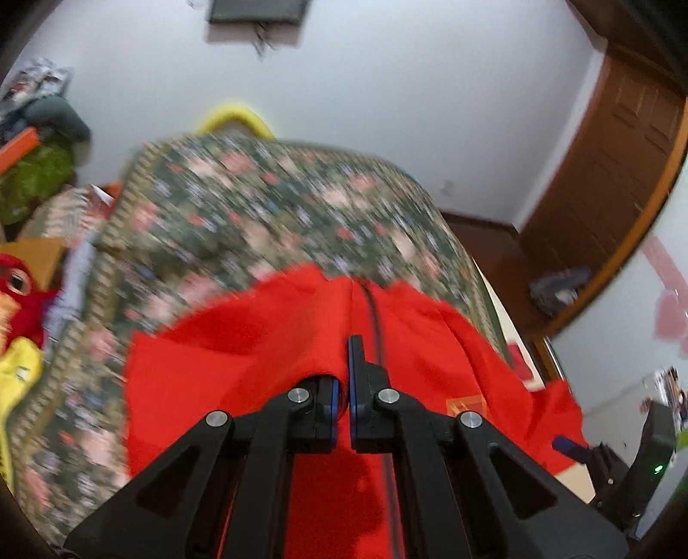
How much distance separates the camera from the spot at pixel (317, 212) (inches)? No need to be exact. 17
What's the range from the camera to the spot at pixel (164, 422) (inches)? No need to be exact. 8
What is the Euclidean distance between the spot at pixel (132, 380) and the spot at pixel (164, 422) (inches)? No need to be exact. 3
What's the distance to the spot at pixel (359, 162) from the camera position (inches)? No need to be exact. 22
If I'm looking through this camera, how far away is the spot at pixel (132, 380) (inches)? No need to be exact. 8
From the camera, how far is the spot at pixel (346, 148) (inches)? No need to be exact. 46
checking depth order, the spot at pixel (199, 255) or the spot at pixel (388, 214) nearer the camera? spot at pixel (199, 255)
